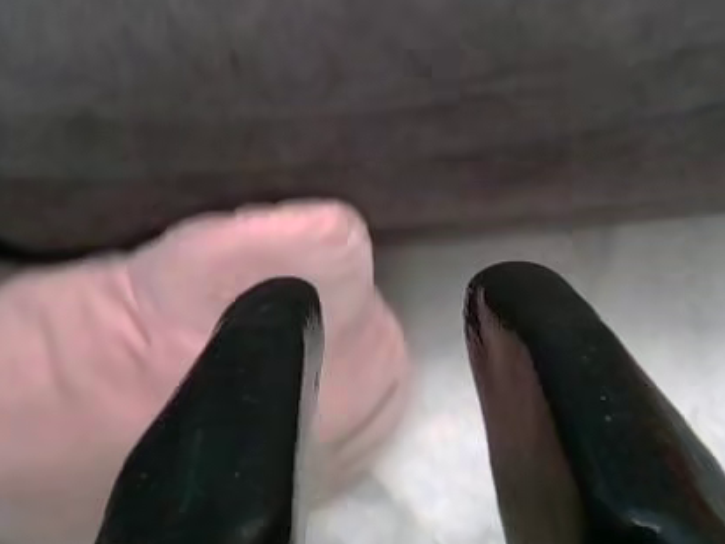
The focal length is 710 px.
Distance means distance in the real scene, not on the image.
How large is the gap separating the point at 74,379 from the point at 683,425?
389 mm

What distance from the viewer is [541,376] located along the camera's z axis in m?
0.071

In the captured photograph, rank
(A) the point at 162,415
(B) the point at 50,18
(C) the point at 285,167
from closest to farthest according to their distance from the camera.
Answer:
(A) the point at 162,415 → (B) the point at 50,18 → (C) the point at 285,167

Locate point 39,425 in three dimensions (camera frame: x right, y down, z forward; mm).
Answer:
(-188, 89, 413)

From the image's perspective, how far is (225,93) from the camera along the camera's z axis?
1.069 feet

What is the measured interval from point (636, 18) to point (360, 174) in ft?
0.506

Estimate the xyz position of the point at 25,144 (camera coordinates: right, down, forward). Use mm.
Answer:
(-163, -61, 336)

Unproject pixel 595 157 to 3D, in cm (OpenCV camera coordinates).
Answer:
(13.1, -6.5, 40.1)

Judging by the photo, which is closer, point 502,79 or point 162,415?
point 162,415

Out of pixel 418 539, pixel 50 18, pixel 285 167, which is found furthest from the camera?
pixel 418 539

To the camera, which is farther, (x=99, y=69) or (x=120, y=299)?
(x=120, y=299)

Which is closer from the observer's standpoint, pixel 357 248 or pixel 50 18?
pixel 50 18

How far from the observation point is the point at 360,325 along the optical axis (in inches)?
18.69

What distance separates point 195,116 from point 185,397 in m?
0.285

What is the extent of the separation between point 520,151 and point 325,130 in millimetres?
111

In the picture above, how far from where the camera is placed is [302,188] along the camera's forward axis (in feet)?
1.258

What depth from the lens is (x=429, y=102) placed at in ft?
1.121

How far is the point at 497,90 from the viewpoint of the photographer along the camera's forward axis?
34.0 centimetres

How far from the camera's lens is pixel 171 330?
39.2 cm

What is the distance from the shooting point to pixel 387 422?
1.866 feet

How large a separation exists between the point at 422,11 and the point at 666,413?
0.902 feet

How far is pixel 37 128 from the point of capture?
330 mm

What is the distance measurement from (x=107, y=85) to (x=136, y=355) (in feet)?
0.505
